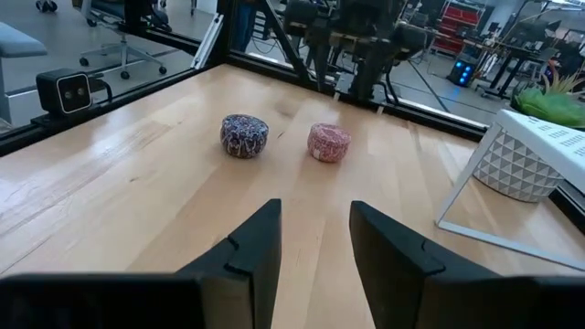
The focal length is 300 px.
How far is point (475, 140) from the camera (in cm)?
68.5
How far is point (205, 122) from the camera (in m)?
0.450
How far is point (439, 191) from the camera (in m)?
0.442
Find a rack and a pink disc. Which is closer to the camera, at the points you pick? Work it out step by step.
Rack: at (462, 14), depth ≈ 377.4 cm
Pink disc: at (330, 138), depth ≈ 41.9 cm
Depths: 41.9 < 377.4
Closer: pink disc
